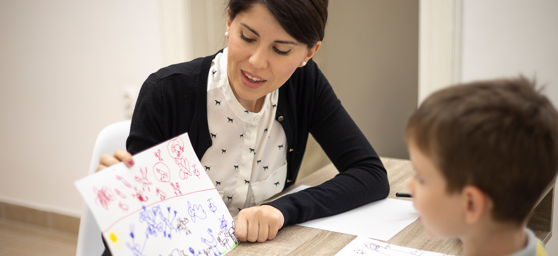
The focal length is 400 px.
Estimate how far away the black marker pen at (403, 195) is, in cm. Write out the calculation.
Edge pixels: (395, 194), (411, 195)
True span across the line of sight ≈ 4.2 cm
Span in the image = √((411 − 395)² + (195 − 194)²) = 16 px
Distance from the camera = focal length × true span / span in the image = 400 × 4.2 / 16 = 105.0 cm
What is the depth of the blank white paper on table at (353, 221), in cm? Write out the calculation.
Edge pixels: (298, 224), (418, 215)
True span across the line of sight ≈ 27.5 cm
Span in the image = √((418 − 298)² + (224 − 215)²) = 120 px
Distance from the camera = focal length × true span / span in the image = 400 × 27.5 / 120 = 91.7 cm
